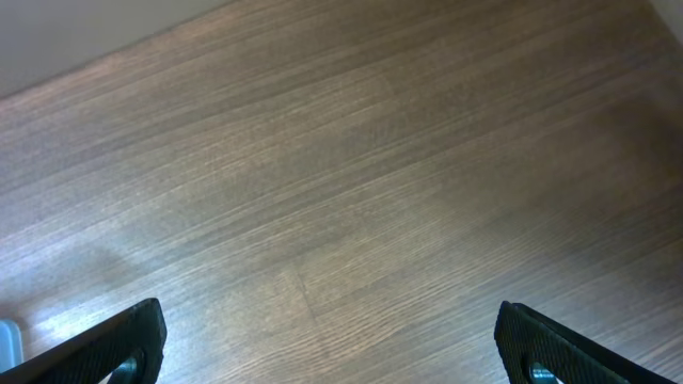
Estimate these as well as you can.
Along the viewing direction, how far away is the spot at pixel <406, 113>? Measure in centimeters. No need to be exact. Roughly 36 cm.
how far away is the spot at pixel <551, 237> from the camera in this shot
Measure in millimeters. Close to 341 mm.
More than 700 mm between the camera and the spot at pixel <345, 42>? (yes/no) No.
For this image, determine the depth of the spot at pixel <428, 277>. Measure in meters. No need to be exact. About 0.33 m.
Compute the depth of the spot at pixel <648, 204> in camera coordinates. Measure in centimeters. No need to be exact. Estimated at 35 cm.
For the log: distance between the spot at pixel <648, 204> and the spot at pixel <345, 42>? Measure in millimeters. Close to 356 mm.
